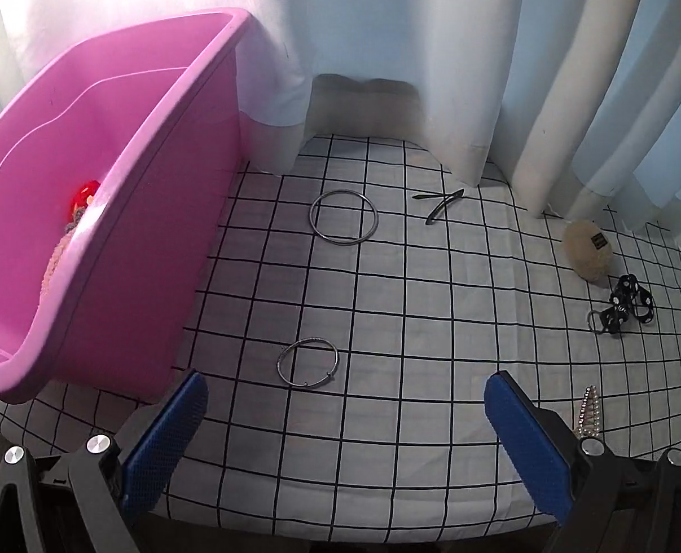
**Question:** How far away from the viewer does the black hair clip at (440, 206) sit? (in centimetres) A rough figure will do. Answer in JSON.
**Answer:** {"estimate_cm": 38}

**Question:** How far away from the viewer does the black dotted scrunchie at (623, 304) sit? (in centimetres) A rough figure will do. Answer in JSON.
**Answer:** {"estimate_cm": 31}

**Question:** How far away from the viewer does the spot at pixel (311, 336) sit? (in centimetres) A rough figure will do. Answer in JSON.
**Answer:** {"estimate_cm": 30}

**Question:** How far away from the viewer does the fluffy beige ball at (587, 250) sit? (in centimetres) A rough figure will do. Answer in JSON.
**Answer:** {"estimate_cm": 32}

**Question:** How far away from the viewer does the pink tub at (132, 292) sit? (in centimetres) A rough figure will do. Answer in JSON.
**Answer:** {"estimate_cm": 19}

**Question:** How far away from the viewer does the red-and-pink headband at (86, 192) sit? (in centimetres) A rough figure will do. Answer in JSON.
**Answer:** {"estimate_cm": 32}

